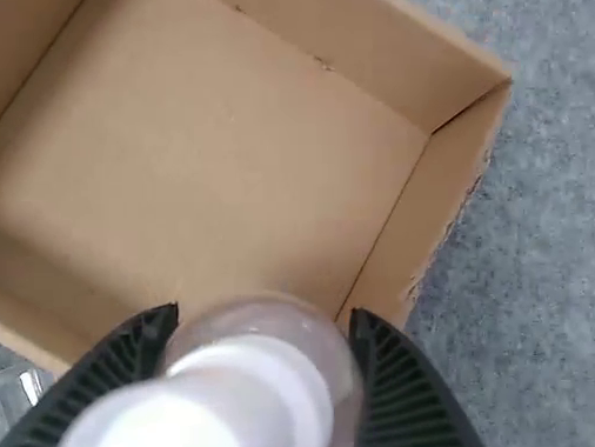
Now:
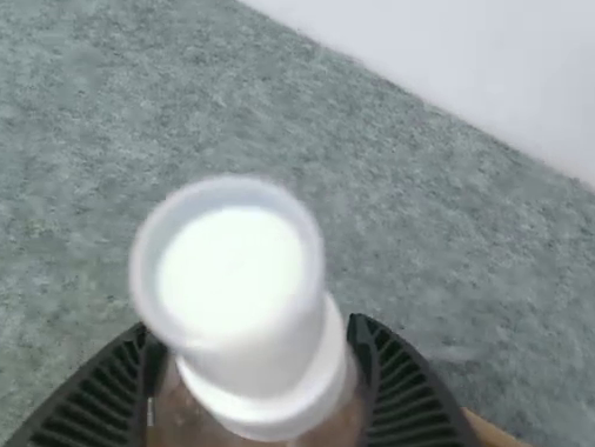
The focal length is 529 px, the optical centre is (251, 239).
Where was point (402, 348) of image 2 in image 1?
on the gripper
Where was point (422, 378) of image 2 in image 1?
on the gripper
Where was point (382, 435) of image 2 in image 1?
on the gripper
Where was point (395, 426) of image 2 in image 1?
on the gripper
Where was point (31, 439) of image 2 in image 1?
on the gripper
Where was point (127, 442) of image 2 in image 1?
on the gripper
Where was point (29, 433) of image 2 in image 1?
on the gripper
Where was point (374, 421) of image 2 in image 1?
on the gripper
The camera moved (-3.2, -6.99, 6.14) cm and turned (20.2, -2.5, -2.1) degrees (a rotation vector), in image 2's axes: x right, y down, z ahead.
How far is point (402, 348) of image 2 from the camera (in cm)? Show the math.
In image 1: it moves with the camera, so can't triangulate
Depth by eye ~ 11.9 cm
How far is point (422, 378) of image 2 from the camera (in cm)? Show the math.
In image 1: it moves with the camera, so can't triangulate
Depth by eye ~ 11.0 cm
